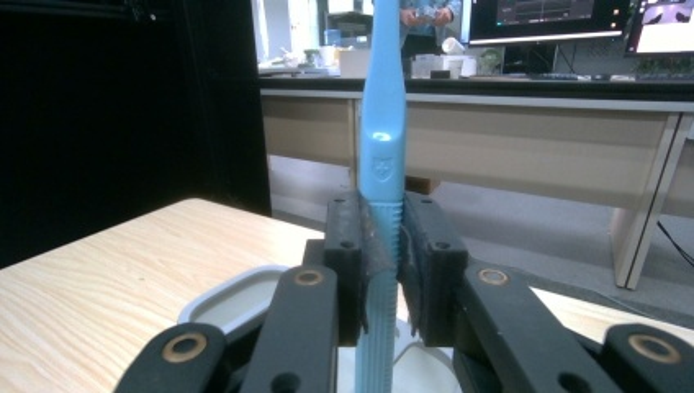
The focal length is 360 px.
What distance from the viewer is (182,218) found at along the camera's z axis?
23.14 inches

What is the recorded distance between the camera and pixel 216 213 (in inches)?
23.64

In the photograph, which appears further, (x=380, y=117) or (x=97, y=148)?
(x=97, y=148)

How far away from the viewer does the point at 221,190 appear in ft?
4.651

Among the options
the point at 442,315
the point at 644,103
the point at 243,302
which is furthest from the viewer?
the point at 644,103

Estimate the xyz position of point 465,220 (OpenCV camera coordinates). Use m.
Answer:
(0.719, 0.145, 2.146)

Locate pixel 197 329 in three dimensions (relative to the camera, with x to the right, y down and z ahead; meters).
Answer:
(-0.026, 0.023, 0.061)

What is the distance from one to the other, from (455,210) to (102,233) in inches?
80.34

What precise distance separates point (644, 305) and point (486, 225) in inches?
32.59

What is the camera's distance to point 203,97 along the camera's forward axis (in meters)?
1.288

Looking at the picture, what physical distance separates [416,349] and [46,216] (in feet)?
3.926

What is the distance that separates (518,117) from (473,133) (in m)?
0.181

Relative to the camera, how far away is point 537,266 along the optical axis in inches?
65.72

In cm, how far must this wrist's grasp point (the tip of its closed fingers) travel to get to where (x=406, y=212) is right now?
1.9

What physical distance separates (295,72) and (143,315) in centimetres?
150.6

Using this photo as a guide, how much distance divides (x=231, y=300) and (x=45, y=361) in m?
0.236

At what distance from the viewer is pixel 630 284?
1408mm

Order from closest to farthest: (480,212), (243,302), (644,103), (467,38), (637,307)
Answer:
1. (243,302)
2. (644,103)
3. (637,307)
4. (467,38)
5. (480,212)

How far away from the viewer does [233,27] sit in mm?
1314

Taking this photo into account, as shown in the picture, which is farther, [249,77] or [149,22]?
[249,77]

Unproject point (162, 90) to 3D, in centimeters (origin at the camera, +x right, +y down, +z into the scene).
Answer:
(-63.6, -36.6, 122.8)

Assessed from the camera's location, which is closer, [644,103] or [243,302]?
[243,302]

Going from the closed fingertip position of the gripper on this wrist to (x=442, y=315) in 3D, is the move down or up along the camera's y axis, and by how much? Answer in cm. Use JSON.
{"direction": "down", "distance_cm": 1.9}

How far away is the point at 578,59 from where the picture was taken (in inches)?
90.61

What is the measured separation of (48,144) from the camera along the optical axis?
97.0 cm

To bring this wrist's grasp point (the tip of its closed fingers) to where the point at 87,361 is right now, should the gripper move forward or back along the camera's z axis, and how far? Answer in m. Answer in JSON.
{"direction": "forward", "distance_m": 0.199}

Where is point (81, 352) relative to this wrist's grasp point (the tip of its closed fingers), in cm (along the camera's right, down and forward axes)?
(-25.0, 13.6, 20.9)
